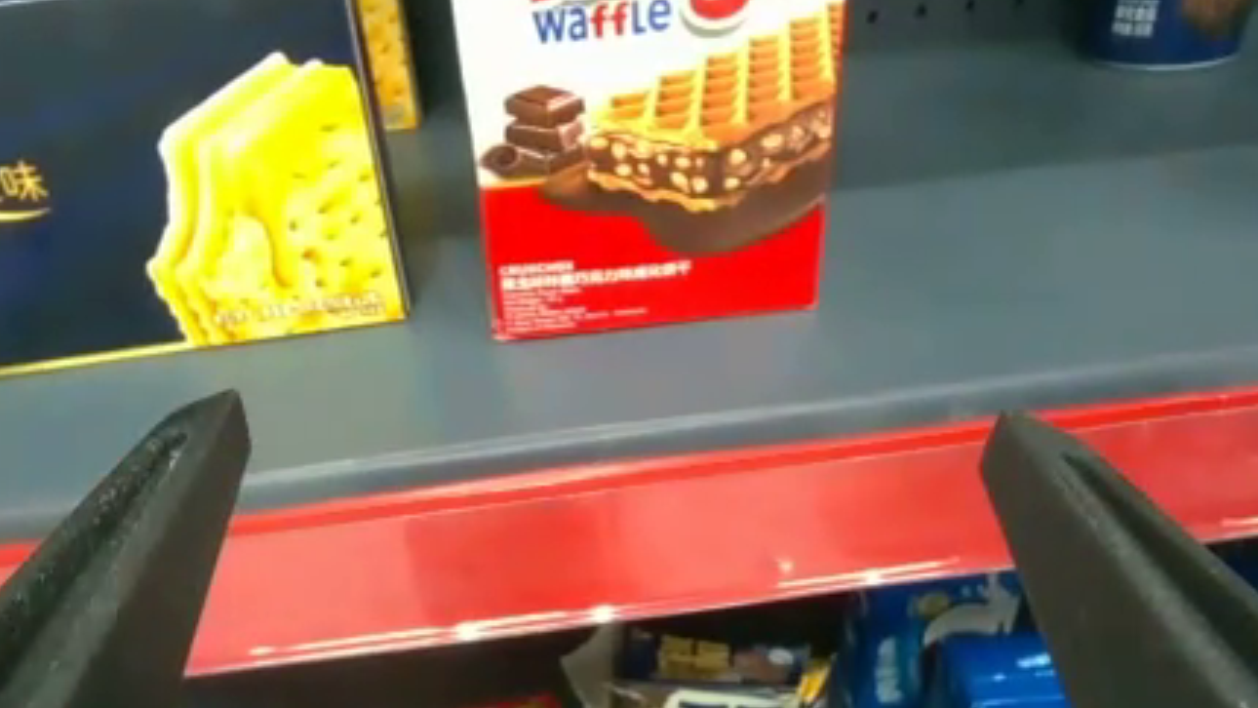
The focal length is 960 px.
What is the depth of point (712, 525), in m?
0.252
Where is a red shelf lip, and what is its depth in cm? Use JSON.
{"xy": [592, 542], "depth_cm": 25.2}
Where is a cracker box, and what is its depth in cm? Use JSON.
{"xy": [645, 57], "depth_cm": 24.1}
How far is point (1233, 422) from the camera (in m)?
0.253
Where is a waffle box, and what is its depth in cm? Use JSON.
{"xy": [86, 203], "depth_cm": 27.9}
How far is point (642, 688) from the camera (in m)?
0.530
